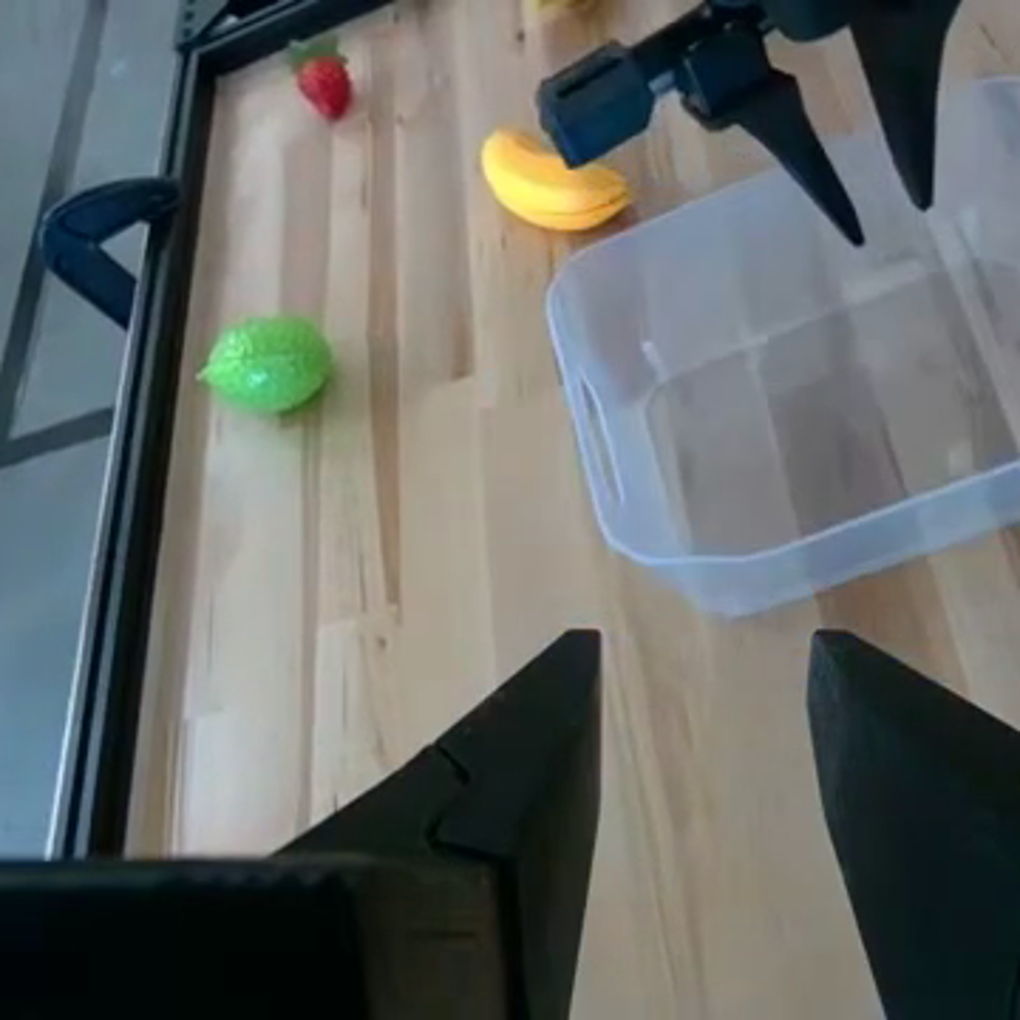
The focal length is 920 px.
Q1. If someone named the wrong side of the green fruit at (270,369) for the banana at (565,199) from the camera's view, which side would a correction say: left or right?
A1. right

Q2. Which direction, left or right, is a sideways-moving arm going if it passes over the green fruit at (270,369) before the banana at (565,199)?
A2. right

